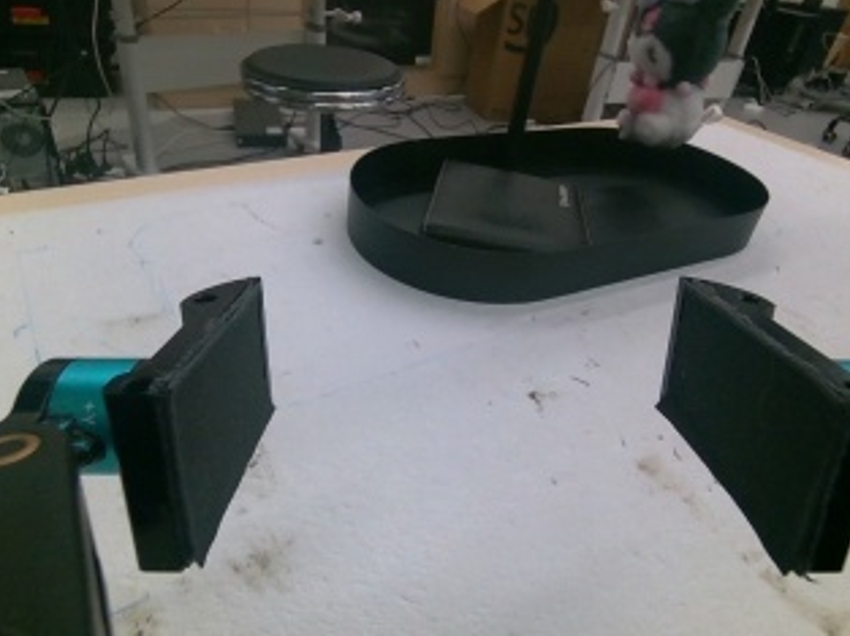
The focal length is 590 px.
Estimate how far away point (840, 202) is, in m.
0.477
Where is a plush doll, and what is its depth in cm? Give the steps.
Pixel: (677, 44)
Edges: (627, 51), (712, 68)
Apparent size = sqrt((712 - 627)**2 + (68 - 51)**2) = 87 px
True size ~ 6.0 cm
Distance = focal length * true size / apparent size = 590 * 6.0 / 87 = 40.7 cm
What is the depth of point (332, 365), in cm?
25.2
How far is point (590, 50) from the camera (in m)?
2.275
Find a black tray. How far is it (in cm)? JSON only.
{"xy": [672, 199], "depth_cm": 44.4}
